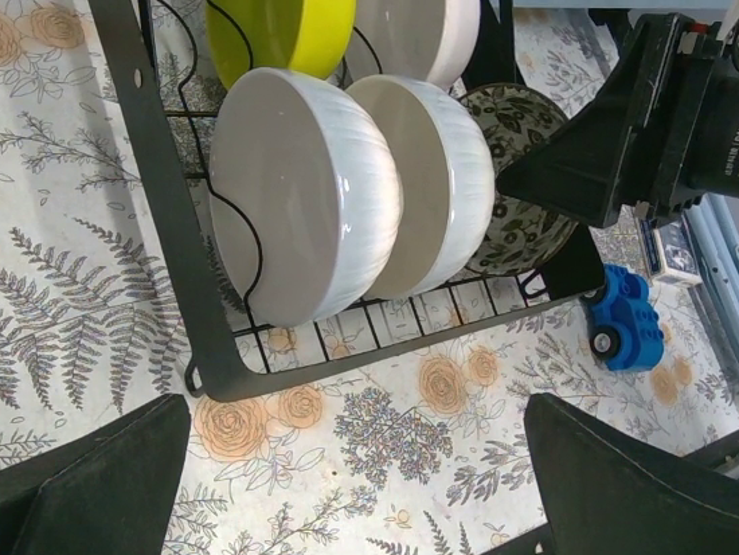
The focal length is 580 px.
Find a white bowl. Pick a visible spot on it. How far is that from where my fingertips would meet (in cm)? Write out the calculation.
Where the fingertips would meet: pixel (360, 399), depth ~ 14.9 cm
White bowl: pixel (301, 164), depth ~ 24.4 cm
Ahead = object depth - fingertip depth = 24.4 - 14.9 = 9.5 cm
Right of the fingertips ~ -2.6 cm
Down from the fingertips ~ -8.7 cm
Distance = sqrt(ahead**2 + right**2 + down**2) = sqrt(9.5**2 + (-2.6)**2 + (-8.7)**2) = 13.1 cm
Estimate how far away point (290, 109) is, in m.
0.24
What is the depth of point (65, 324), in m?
0.27
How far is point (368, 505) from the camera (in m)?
0.33
